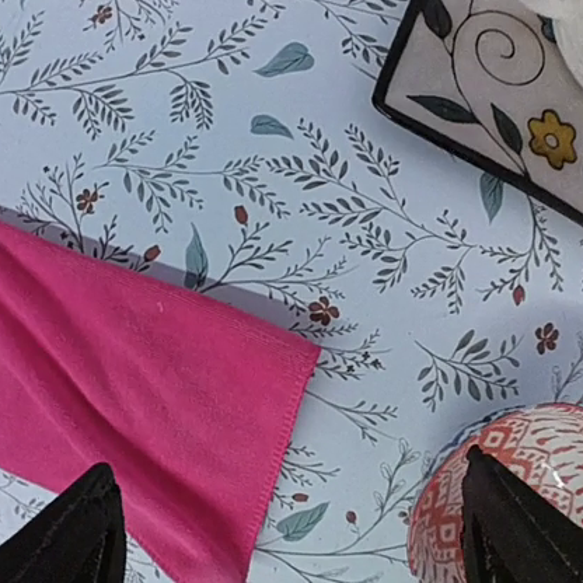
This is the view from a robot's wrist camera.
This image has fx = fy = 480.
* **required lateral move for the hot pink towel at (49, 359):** left
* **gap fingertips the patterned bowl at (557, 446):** 0.179 meters
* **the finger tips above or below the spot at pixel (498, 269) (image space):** below
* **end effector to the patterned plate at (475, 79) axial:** 0.187 meters
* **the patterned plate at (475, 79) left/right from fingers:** right: 0.102 meters
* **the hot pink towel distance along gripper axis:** 0.122 meters
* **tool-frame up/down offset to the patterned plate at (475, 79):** up: 0.068 meters
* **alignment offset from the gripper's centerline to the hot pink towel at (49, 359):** left: 0.129 meters and down: 0.068 meters
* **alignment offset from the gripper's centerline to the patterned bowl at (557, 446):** right: 0.135 meters and down: 0.090 meters
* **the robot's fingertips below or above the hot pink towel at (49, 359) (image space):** below
